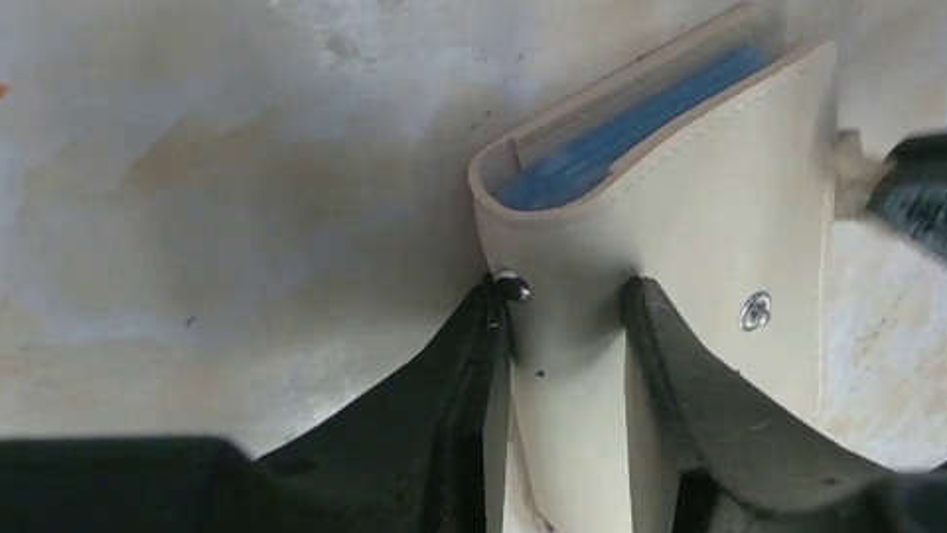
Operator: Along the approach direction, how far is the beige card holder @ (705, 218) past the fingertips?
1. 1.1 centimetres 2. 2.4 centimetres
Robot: 1. 1.1 centimetres
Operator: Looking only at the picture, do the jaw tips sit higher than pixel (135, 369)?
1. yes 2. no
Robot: 1. yes
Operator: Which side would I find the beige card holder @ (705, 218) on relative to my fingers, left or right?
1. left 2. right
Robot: 2. right
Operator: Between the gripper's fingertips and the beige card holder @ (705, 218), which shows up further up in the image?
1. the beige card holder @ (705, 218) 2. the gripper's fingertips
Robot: 1. the beige card holder @ (705, 218)
